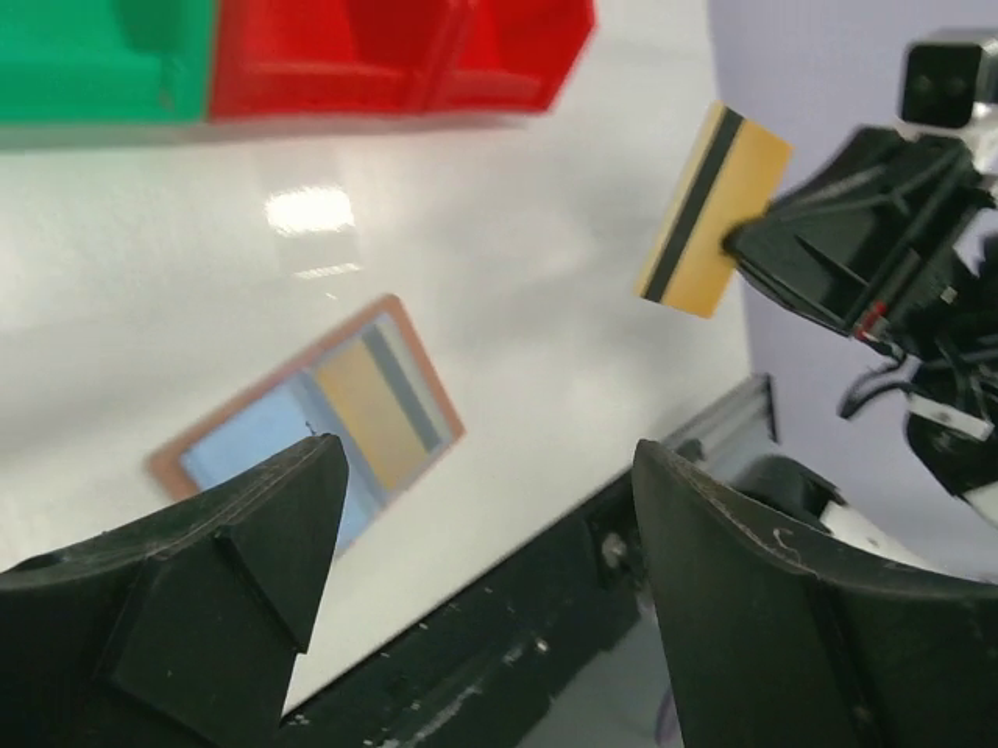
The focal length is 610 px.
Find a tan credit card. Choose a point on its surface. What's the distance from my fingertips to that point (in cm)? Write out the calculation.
Where the fingertips would meet: pixel (486, 446), depth ≈ 15.0 cm
Tan credit card: pixel (733, 175), depth ≈ 26.2 cm
Ahead = object depth − fingertip depth = 26.2 − 15.0 = 11.2 cm
Right of the fingertips ≈ 10.3 cm
Down from the fingertips ≈ -10.5 cm
Total distance = √(ahead² + right² + down²) = √(11.2² + 10.3² + (-10.5)²) = 18.5 cm
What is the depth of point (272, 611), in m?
0.10
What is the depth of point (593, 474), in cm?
51.3
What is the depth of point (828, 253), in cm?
29.4
